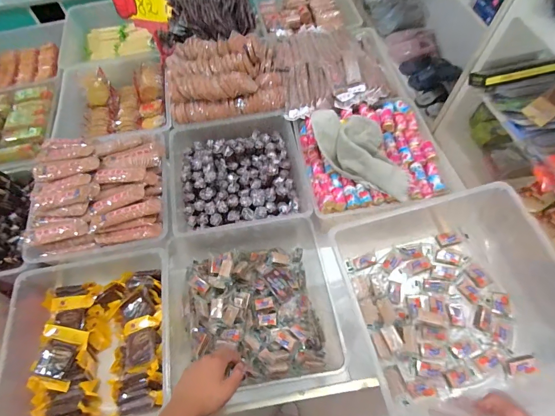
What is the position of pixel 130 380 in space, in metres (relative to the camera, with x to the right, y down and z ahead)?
(-0.282, 0.329, 0.618)

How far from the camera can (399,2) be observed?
1.641 m

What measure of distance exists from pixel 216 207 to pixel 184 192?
0.090 meters

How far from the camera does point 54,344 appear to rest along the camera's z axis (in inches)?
24.10

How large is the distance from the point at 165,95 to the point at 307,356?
683 mm

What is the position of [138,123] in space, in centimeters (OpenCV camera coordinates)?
(-37.3, -22.7, 85.8)

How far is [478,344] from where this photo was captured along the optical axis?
54.6cm

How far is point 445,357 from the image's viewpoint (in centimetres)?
54.5

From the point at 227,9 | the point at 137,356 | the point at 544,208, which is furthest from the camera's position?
the point at 544,208

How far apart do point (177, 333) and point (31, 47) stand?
39.33 inches

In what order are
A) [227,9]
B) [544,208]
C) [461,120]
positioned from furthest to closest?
[461,120], [544,208], [227,9]

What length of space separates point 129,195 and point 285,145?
0.380 metres

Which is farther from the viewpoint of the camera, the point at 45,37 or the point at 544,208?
the point at 544,208

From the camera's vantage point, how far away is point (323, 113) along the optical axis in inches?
27.25

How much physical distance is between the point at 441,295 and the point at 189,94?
656mm

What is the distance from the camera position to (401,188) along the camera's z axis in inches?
26.09

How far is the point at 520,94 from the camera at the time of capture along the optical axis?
1173mm

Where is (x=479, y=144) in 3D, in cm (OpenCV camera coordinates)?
(86.5, -27.6, 146.0)

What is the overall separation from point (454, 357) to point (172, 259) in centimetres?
59.1

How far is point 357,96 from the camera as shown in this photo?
765mm

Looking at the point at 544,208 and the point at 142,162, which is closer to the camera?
the point at 142,162

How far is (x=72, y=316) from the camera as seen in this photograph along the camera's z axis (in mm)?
657

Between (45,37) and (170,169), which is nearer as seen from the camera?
(170,169)
